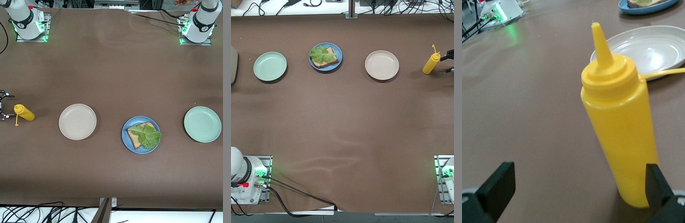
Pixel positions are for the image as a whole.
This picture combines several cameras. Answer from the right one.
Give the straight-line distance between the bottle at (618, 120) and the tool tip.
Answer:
approximately 4.8 cm
